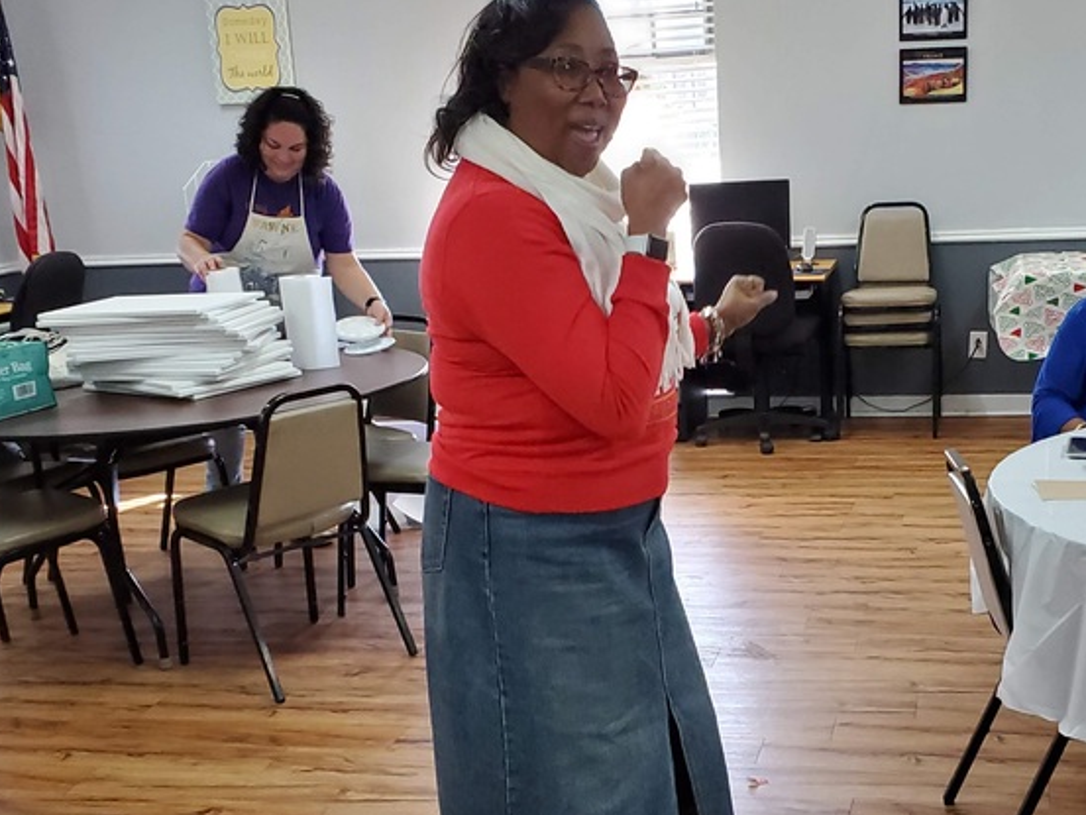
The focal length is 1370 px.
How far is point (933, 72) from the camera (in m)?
6.465
